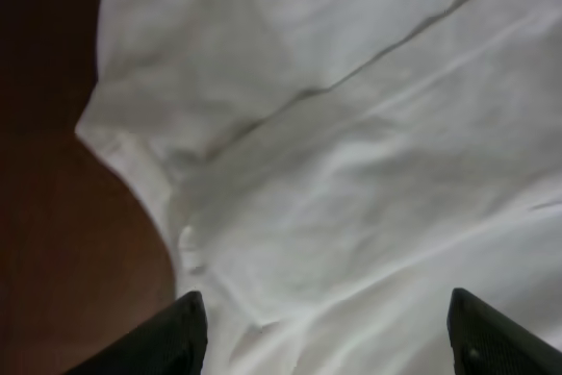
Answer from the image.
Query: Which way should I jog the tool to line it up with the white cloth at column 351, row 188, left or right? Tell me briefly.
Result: Confirmed: right.
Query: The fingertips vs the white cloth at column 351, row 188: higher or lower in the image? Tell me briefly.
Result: In the image, the fingertips appear lower than the white cloth at column 351, row 188.
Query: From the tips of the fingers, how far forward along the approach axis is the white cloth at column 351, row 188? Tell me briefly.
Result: Something like 79 mm.
